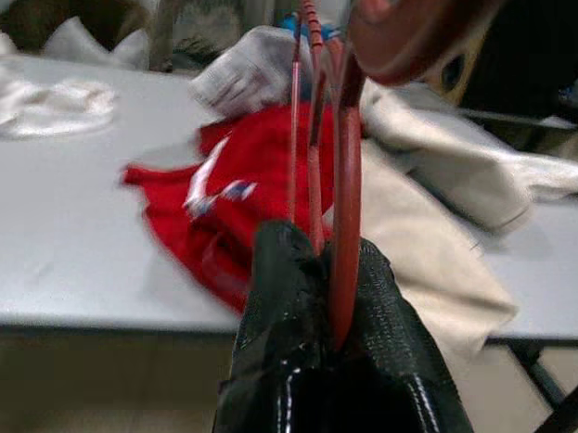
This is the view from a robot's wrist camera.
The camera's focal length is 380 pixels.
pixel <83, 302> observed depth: 255 mm
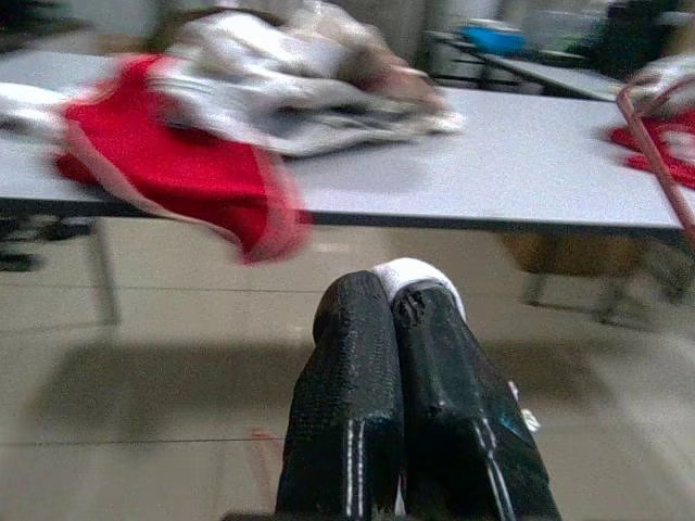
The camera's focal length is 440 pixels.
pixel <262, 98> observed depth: 414 mm
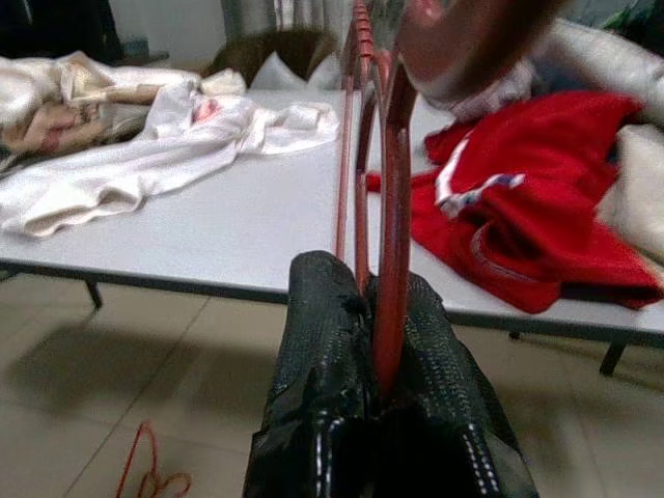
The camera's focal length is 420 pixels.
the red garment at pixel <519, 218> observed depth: 284 mm
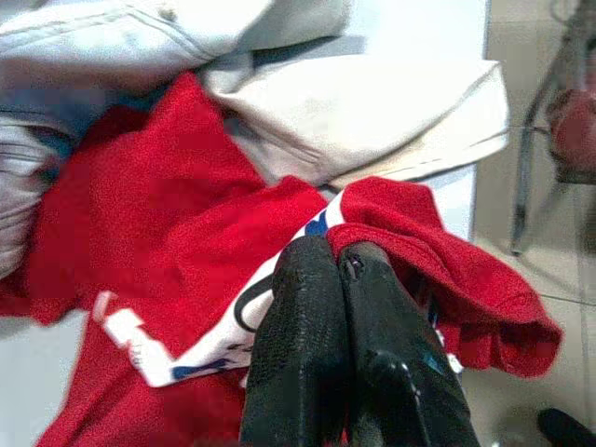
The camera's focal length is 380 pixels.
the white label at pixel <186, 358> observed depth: 179 mm
